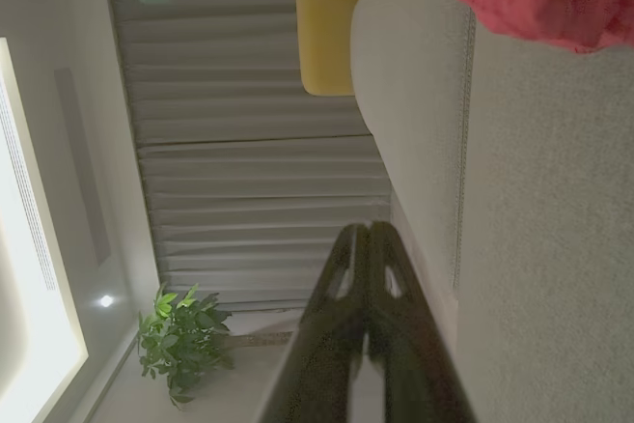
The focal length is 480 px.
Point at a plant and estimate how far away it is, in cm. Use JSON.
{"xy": [184, 331], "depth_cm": 355.9}
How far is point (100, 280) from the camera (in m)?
3.725
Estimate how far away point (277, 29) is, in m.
3.583
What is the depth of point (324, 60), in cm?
282.5
